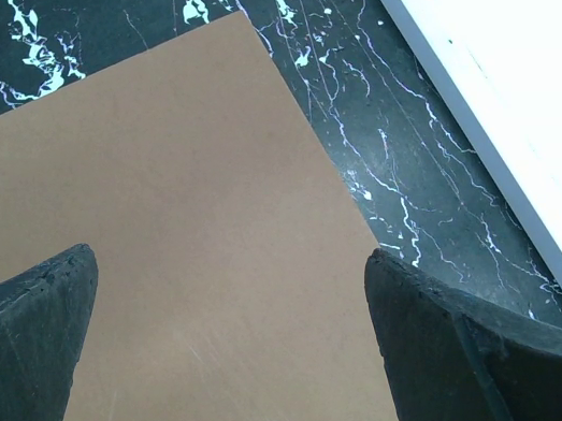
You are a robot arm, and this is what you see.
A straight line from the board seen at (166, 205) to pixel (166, 335) would be 100 mm long.
The distance between the camera and the board seen at (166, 205) comes out to 365 mm.
The camera is separated from pixel (35, 34) by 379 mm.
Along the camera's viewing axis, pixel (166, 335) is 345 mm out.
